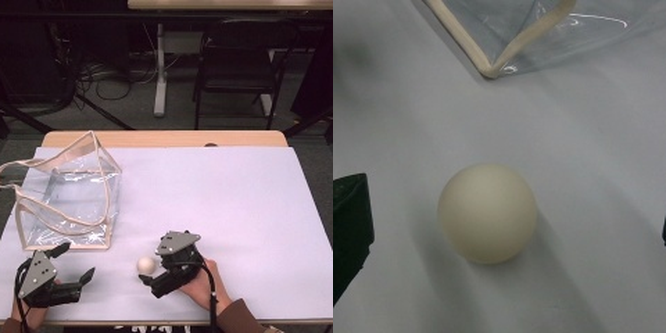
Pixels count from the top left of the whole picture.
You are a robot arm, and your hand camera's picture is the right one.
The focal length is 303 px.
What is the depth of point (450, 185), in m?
0.118
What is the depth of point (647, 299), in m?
0.123
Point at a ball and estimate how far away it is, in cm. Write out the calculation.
Pixel: (487, 213)
Endpoints: (465, 168), (511, 259)
Size in pixels = √((511 − 465)² + (259 − 168)²) = 102 px
Actual size ≈ 3.9 cm
Distance = focal length × actual size ÷ size in pixels = 303 × 3.9 ÷ 102 = 11.6 cm
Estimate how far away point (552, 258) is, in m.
0.133
